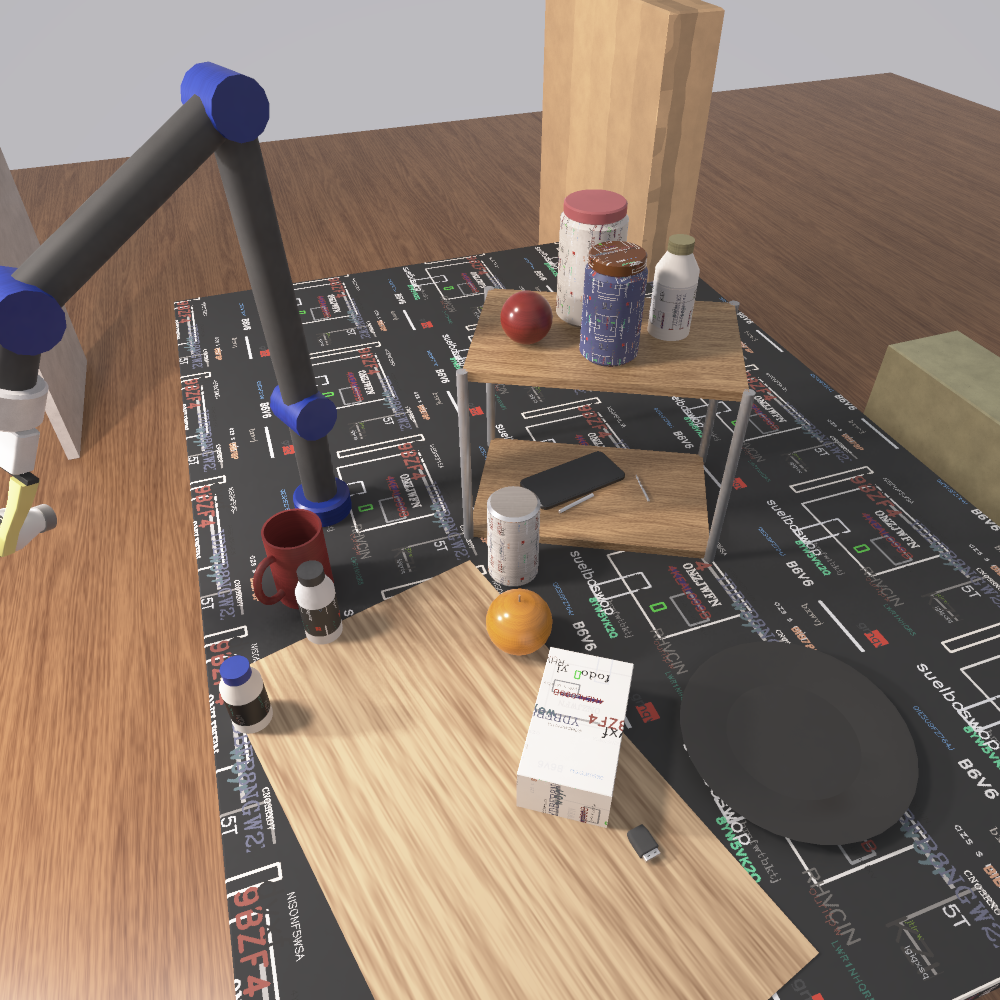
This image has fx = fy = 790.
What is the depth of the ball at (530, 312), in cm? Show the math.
True span ≈ 6.0 cm
Endpoints: (508, 335), (544, 299)
Span in the image = √((544 − 508)² + (335 − 299)²) = 51 px
Distance = focal length × true span / span in the image = 790 × 6.0 / 51 = 92.9 cm
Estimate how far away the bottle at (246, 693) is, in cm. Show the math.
True span ≈ 4.2 cm
Endpoints: (224, 701), (264, 687)
Span in the image = √((264 − 224)² + (701 − 687)²) = 42 px
Distance = focal length × true span / span in the image = 790 × 4.2 / 42 = 79.0 cm
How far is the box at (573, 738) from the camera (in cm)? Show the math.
True span ≈ 16.7 cm
Endpoints: (558, 815), (590, 655)
Span in the image = √((590 − 558)² + (815 − 655)²) = 163 px
Distance = focal length × true span / span in the image = 790 × 16.7 / 163 = 80.9 cm
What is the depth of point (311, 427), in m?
1.006
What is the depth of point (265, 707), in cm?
86.0
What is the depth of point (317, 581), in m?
0.900
